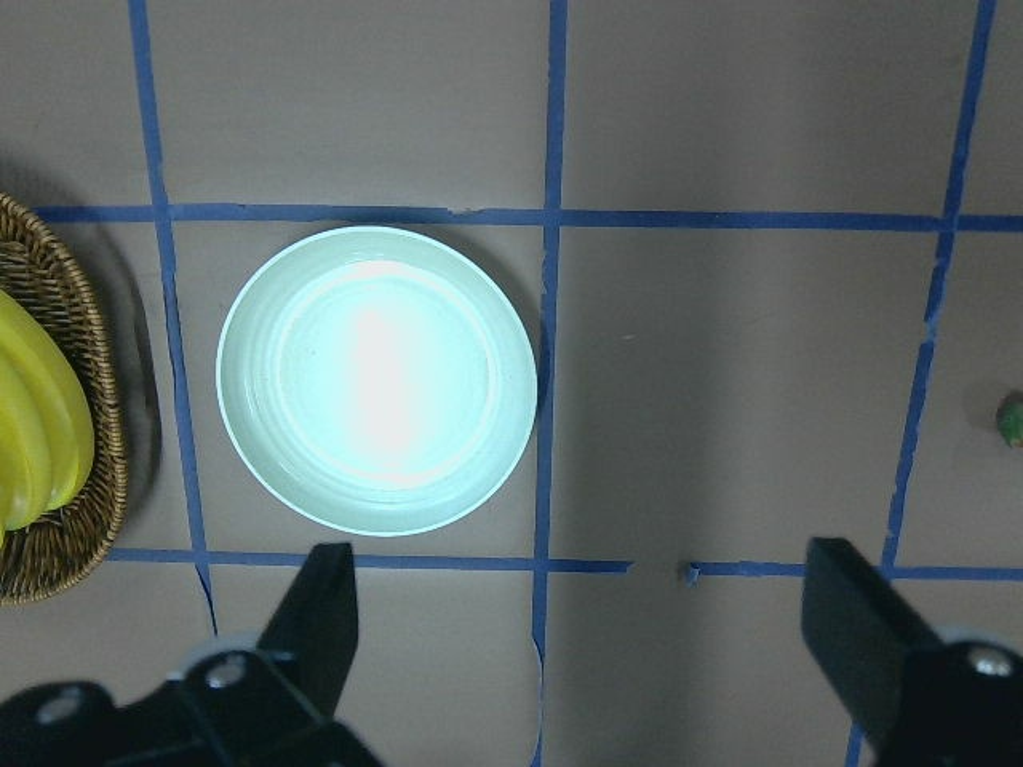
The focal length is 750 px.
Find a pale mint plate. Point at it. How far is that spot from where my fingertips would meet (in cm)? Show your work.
Where the fingertips would meet: pixel (578, 562), depth ≈ 15.9 cm
Pale mint plate: pixel (378, 371), depth ≈ 47.4 cm
Forward = object depth − fingertip depth = 47.4 − 15.9 = 31.5 cm
Right of the fingertips ≈ -10.4 cm
Down from the fingertips ≈ -4.4 cm
Total distance = √(forward² + right² + down²) = √(31.5² + (-10.4)² + (-4.4)²) = 33.5 cm
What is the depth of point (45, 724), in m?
0.090
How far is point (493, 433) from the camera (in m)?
0.478
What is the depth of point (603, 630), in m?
0.533
